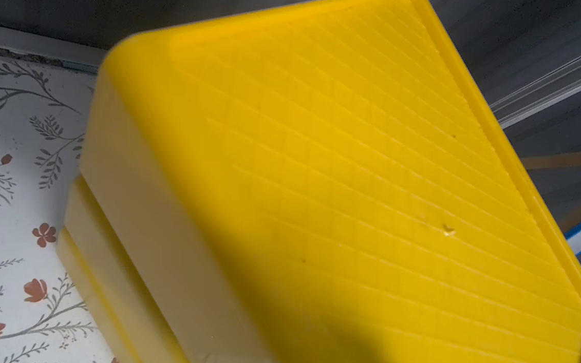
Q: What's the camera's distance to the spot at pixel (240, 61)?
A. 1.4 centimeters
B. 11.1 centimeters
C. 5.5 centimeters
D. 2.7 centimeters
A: B.
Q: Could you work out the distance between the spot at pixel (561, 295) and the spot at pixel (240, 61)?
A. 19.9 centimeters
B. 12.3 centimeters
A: A.
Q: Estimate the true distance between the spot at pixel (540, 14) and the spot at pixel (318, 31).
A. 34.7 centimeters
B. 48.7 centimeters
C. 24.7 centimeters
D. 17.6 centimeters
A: B.
